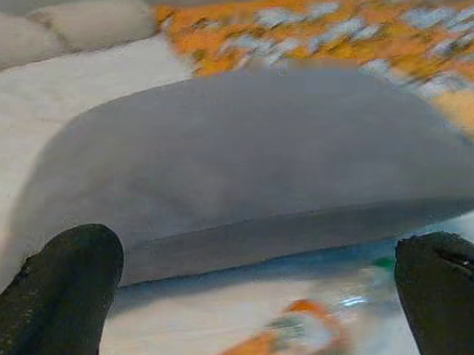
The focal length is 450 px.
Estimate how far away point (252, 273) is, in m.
0.385
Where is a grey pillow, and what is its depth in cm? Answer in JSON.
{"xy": [229, 170], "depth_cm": 32.9}
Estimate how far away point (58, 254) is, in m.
0.083
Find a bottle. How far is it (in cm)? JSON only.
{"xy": [330, 328], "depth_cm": 28.4}
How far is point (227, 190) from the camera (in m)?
0.325
